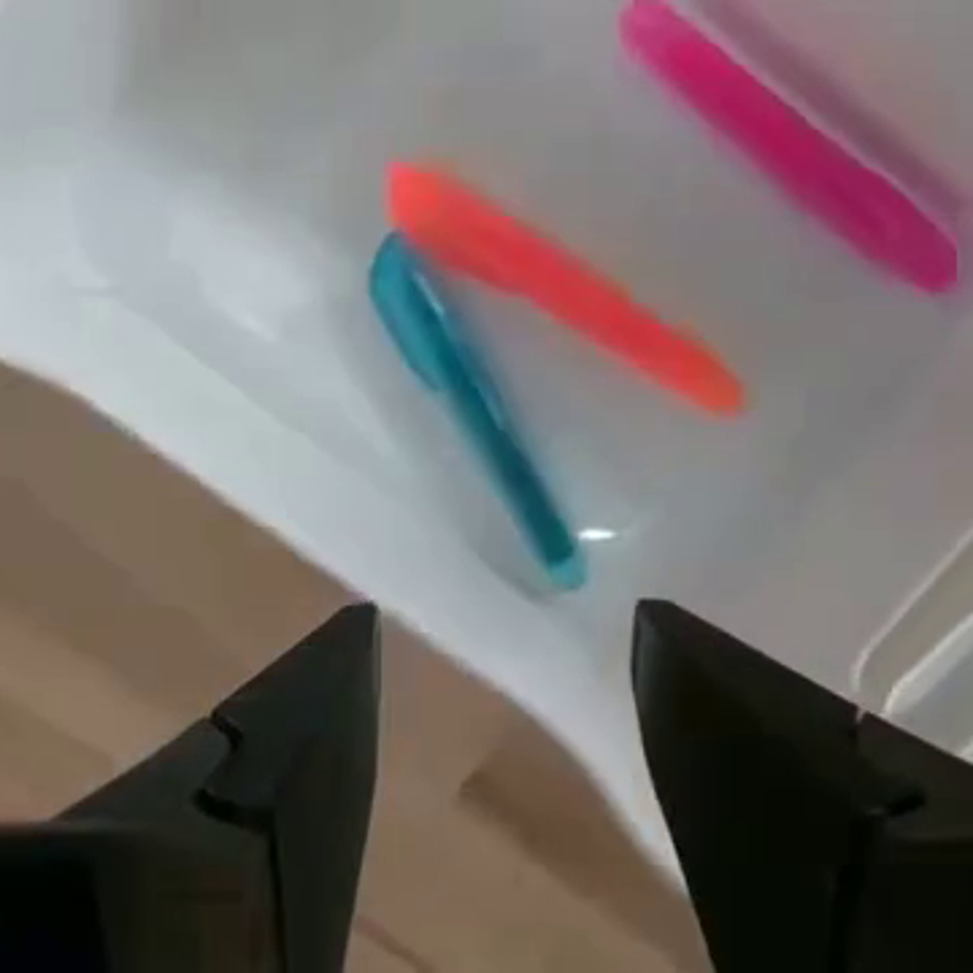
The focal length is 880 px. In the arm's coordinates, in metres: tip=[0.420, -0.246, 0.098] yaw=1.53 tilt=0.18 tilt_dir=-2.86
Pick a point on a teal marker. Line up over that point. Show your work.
Teal marker: at (477, 406)
Spot straight below the gripper: (500, 493)
Error right in the picture: about -0.006 m
Error up in the picture: about 0.020 m
Picture right, in the arm's axes = (cos(yaw), sin(yaw)) = (cos(1.53), sin(1.53)) = (0.041, 0.999)
Picture up, in the arm's axes = (-sin(yaw), cos(yaw)) = (-0.999, 0.041)
Move = error right * picture right + error up * picture up = -0.006 * (0.041, 0.999) + 0.020 * (-0.999, 0.041) = (-0.020, -0.005) m
Target = tip + move = (0.420, -0.246) + (-0.020, -0.005) = (0.400, -0.251) m
Length of the move = sqrt((-0.020)^2 + (-0.005)^2) = 0.021 m
Lined up before the move (within 0.02 m)? 0.021 >= 0.02, so no
